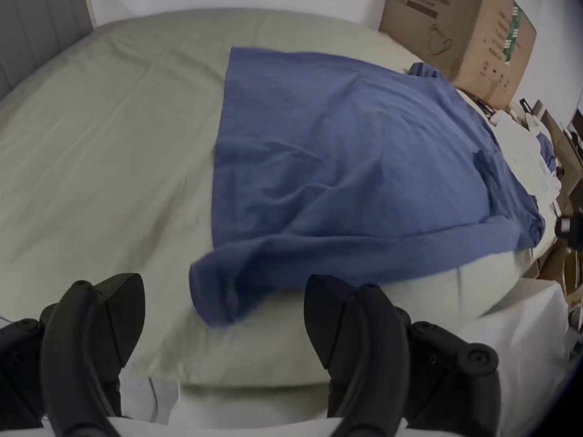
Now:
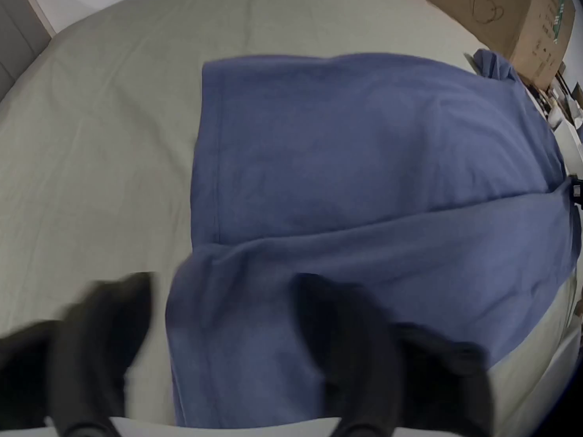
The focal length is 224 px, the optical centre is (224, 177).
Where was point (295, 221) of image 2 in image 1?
[273, 92]
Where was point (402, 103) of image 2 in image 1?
[334, 73]
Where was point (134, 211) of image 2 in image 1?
[198, 87]
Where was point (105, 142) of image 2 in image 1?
[176, 68]
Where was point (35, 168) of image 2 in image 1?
[118, 77]
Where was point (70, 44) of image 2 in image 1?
[122, 31]
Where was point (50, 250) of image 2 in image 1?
[137, 102]
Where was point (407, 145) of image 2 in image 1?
[331, 84]
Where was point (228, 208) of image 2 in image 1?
[244, 87]
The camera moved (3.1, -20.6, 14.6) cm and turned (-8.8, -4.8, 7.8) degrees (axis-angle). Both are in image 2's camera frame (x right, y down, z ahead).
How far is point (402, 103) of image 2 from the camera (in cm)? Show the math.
Same point in image 1: (334, 73)
Lens distortion: too large to triangulate
Depth: about 16.5 cm
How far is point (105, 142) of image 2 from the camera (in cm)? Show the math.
Same point in image 1: (176, 68)
Lens distortion: too large to triangulate
Depth: about 19.9 cm
